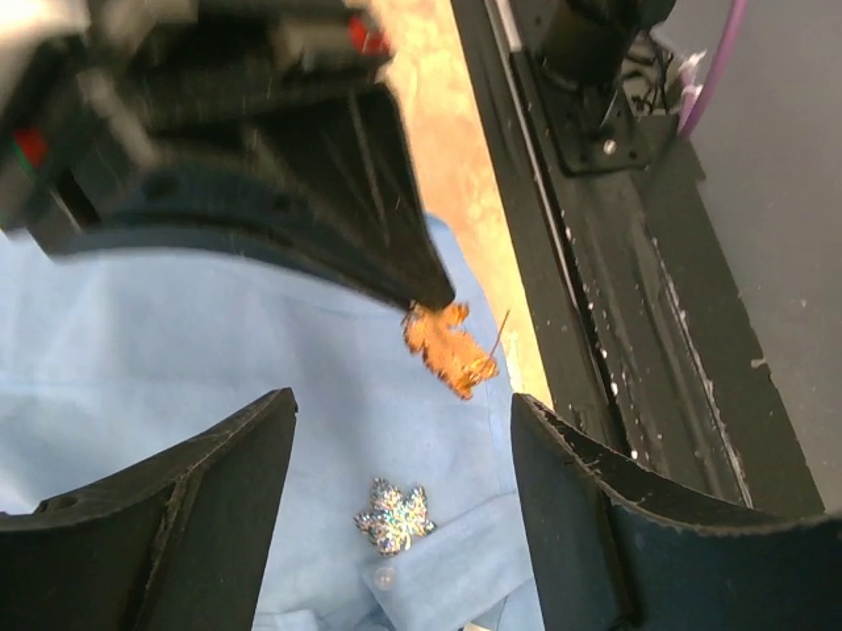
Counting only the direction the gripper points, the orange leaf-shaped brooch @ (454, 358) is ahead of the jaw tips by 1 in.
